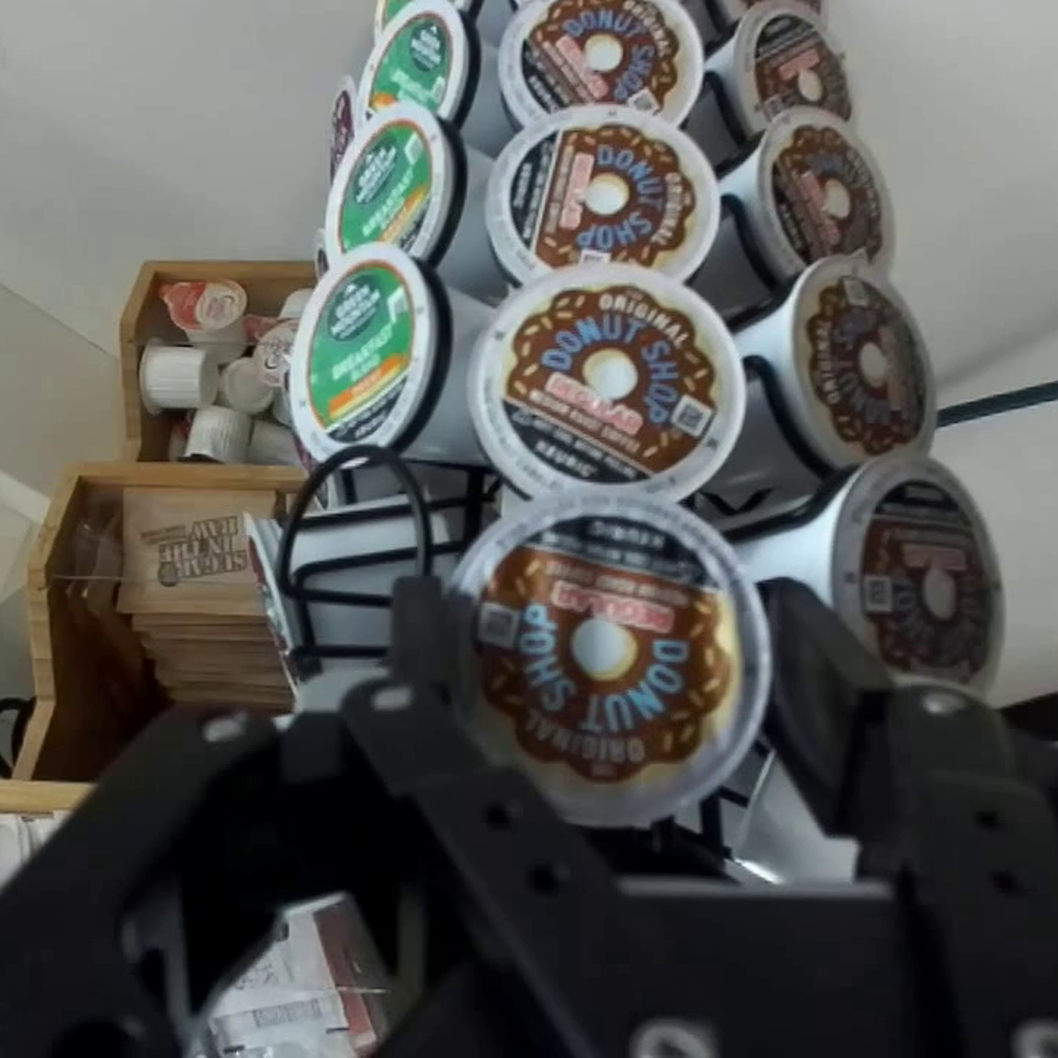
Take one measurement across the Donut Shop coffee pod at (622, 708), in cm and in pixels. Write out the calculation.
Actual size: about 5.0 cm
Endpoints: (590, 497), (640, 828)
Apparent size = sqrt((640 - 590)^2 + (828 - 497)^2) = 335 px
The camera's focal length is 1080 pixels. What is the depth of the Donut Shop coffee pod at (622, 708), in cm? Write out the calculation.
Depth = focal length * actual size / apparent size = 1080 * 5.0 / 335 = 16.1 cm
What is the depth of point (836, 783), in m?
0.14
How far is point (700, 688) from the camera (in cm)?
16.1
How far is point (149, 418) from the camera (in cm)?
52.7
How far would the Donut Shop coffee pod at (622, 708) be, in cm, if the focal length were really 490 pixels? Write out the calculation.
Depth = focal length * actual size / apparent size = 490 * 5.0 / 335 = 7.3 cm
